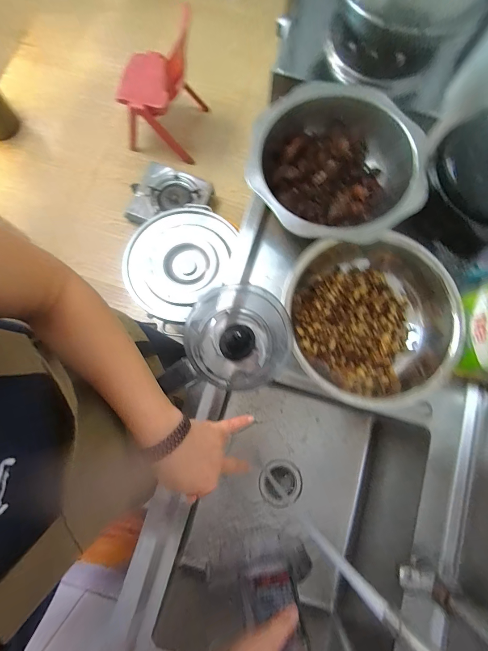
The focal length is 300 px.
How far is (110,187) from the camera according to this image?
62.47 inches

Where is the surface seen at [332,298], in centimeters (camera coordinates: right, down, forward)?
(17.9, -5.4, 60.0)

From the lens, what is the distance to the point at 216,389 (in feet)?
1.89

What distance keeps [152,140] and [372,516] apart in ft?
6.06

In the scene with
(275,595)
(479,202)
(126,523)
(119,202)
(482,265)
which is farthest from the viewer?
(119,202)

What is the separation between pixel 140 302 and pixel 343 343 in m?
0.75

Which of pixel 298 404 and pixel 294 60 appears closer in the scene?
pixel 298 404

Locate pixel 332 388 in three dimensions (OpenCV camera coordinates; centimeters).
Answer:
(14.9, 10.6, 50.1)

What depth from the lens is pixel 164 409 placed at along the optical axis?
32.7 centimetres

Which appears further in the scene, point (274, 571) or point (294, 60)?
point (294, 60)

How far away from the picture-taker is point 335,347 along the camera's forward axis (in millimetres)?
578

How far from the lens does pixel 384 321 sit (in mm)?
595

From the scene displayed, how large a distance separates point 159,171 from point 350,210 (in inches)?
46.09

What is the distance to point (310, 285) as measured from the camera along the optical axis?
0.61 meters

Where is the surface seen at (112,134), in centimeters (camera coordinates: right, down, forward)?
(-71.8, -104.5, 163.2)

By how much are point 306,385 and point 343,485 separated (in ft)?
1.11

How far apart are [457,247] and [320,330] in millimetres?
375

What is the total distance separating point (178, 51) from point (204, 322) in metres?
1.19

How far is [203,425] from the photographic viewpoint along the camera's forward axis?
14.83 inches

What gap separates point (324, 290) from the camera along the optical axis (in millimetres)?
615

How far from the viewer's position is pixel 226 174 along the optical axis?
5.032ft

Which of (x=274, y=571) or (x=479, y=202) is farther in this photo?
(x=479, y=202)

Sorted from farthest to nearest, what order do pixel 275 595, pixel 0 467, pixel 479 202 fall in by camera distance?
pixel 479 202, pixel 275 595, pixel 0 467
